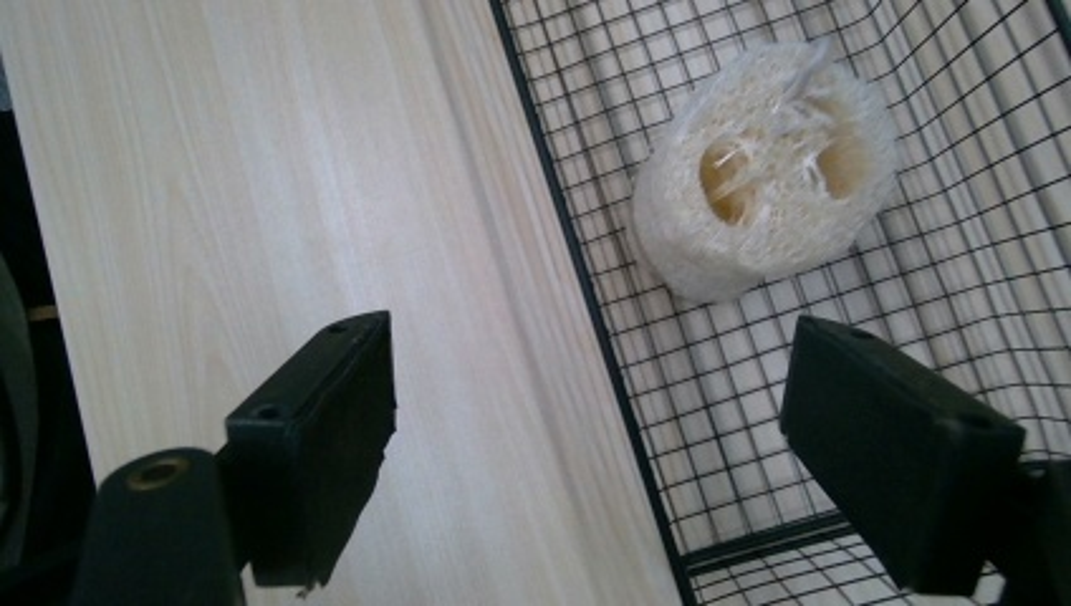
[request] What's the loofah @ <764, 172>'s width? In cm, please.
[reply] about 5.9 centimetres
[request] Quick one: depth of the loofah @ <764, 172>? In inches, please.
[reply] about 5.9 inches
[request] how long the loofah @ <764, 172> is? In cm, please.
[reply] about 9.0 centimetres
